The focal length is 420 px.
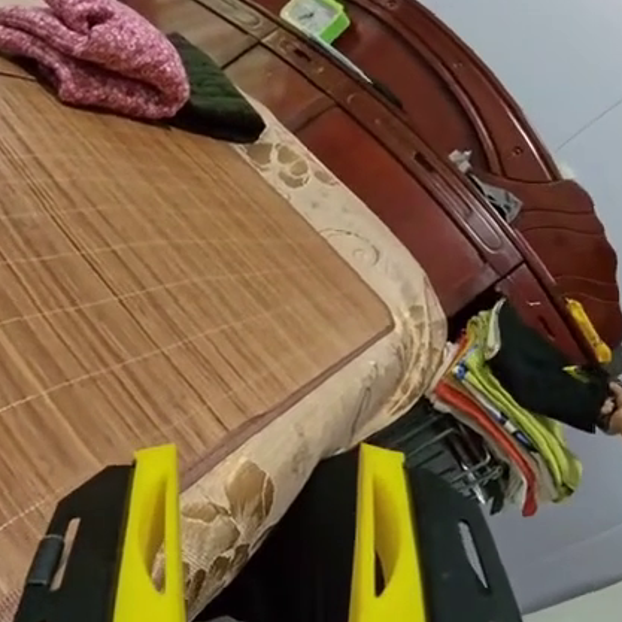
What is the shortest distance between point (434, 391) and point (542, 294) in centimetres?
44.1

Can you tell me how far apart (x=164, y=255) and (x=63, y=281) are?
0.514ft

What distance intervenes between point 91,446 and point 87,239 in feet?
0.840

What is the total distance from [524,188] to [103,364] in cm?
122.8

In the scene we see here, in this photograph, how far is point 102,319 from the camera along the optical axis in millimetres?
353

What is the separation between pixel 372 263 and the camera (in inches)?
39.67

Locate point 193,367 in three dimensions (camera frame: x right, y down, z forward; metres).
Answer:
(-0.111, 0.050, 0.389)

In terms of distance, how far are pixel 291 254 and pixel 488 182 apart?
0.737m

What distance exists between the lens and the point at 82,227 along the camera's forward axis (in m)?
0.431

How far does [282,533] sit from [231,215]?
52.9 cm

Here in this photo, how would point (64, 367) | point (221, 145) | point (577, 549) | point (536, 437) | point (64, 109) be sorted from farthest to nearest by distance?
point (577, 549)
point (221, 145)
point (536, 437)
point (64, 109)
point (64, 367)

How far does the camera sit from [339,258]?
0.959 metres

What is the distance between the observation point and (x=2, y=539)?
167 mm

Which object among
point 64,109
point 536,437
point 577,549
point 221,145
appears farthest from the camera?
point 577,549

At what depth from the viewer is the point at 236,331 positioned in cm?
47.7

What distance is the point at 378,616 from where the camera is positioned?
0.062 meters

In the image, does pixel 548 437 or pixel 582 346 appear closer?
pixel 548 437

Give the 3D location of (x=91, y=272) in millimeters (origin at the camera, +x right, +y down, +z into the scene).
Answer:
(-212, -50, 390)

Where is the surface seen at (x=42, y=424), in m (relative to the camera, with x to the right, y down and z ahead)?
(-0.180, 0.065, 0.240)

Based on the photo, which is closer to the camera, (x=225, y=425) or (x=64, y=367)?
(x=64, y=367)

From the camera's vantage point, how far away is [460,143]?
1216 mm

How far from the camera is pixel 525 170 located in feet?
3.820

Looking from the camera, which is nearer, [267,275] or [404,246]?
[267,275]
